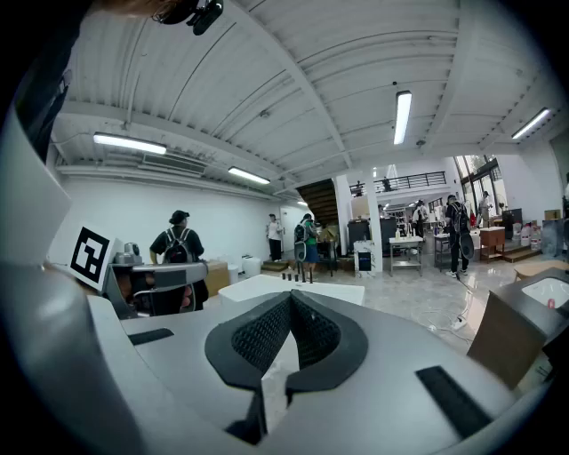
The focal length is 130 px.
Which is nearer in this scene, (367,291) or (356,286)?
(356,286)

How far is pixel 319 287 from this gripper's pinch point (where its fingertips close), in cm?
147.4

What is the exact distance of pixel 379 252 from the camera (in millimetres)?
2871

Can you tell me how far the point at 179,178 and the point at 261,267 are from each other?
3.513 meters

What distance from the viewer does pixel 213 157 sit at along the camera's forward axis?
2501mm

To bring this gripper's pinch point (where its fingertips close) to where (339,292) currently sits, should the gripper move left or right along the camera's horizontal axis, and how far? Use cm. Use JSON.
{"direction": "right", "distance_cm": 50.0}

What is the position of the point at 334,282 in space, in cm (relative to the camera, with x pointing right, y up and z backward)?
(101.1, -126.0, -277.5)

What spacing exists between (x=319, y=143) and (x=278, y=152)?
2.909 feet

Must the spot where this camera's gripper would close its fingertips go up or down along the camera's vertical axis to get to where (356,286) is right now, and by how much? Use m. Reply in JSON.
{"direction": "down", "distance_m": 0.584}

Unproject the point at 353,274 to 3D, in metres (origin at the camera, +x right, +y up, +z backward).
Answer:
(1.583, -1.201, -3.029)

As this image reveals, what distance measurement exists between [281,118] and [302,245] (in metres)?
2.403

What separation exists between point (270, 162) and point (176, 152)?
207.3 cm

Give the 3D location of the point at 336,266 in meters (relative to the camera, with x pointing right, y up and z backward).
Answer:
(1.298, -1.116, -3.495)

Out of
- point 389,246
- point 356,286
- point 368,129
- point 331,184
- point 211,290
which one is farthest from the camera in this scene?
point 331,184

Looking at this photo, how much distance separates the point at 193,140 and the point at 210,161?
1.033 meters

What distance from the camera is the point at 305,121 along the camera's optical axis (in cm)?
183.1

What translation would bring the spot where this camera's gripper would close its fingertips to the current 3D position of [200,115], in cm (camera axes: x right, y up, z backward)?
(-123.4, 160.1, -124.8)

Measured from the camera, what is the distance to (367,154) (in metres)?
2.841

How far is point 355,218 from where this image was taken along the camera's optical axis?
4974 millimetres

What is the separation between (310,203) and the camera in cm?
523.7

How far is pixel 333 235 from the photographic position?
355.9cm

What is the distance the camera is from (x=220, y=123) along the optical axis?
161.4cm

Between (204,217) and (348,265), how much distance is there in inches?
159.14

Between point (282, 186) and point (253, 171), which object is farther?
point (282, 186)

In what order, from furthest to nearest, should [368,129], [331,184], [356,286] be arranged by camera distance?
[331,184], [368,129], [356,286]

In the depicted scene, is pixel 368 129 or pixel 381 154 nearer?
pixel 368 129

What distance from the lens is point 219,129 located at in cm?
173.6
